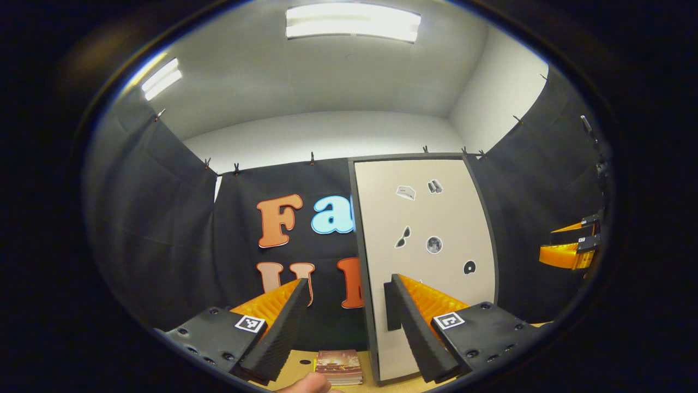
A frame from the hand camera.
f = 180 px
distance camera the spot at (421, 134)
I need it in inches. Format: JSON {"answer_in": 27.8}
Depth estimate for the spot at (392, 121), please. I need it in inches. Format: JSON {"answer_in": 30.2}
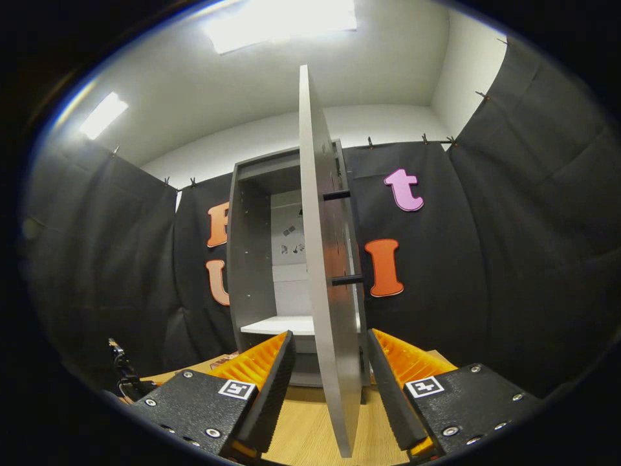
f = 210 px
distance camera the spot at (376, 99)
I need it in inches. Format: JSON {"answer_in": 71.0}
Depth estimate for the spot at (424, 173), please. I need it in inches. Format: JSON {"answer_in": 38.7}
